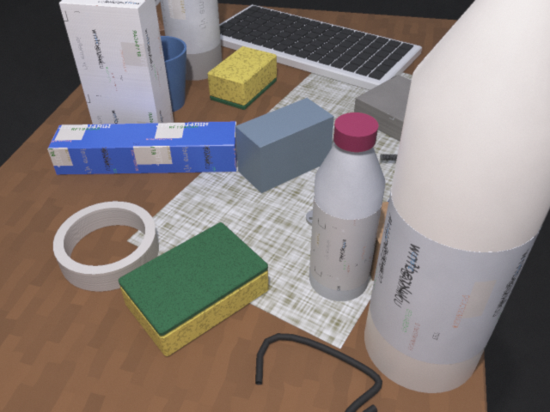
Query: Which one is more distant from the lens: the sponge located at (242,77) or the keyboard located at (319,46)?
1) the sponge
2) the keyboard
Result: 2)
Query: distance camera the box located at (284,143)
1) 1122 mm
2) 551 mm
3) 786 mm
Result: 2)
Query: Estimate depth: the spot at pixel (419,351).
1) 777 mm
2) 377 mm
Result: 2)
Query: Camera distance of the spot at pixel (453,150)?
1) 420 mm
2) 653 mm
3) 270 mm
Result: 3)
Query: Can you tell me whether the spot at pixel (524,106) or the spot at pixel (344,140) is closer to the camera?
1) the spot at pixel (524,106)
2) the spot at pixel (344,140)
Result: 1)
